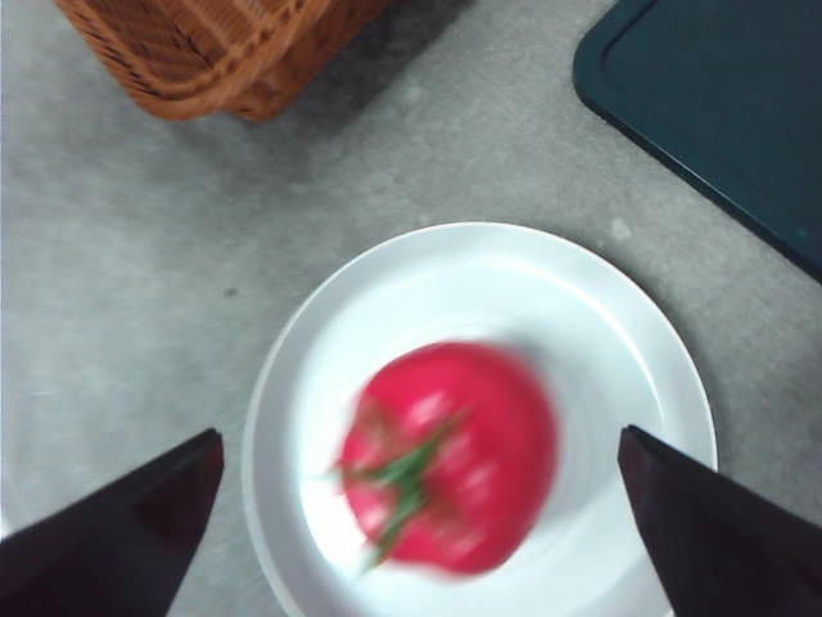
> Taking the tomato at [450, 455] as the reference, is the basket at [189, 58] closer or farther from the camera's point of view?
A) closer
B) farther
B
> What is the camera-frame offset (left/right, up/down, forward/back) of the plate at [523, 289] relative to the basket at [189, 58]?
A) 0.169 metres right; 0.126 metres up; 0.059 metres back
B) 0.169 metres right; 0.126 metres down; 0.059 metres back
C) 0.169 metres left; 0.126 metres down; 0.059 metres back
D) 0.169 metres left; 0.126 metres up; 0.059 metres back
B
> Which horizontal direction does the basket at [189, 58] take toward the tomato at [450, 455] in this image, right or left?
A) left
B) right
B
> Assuming the tomato at [450, 455] stays put, should the basket at [189, 58] be carried down or up in the picture to reach it?
A) up
B) down
B
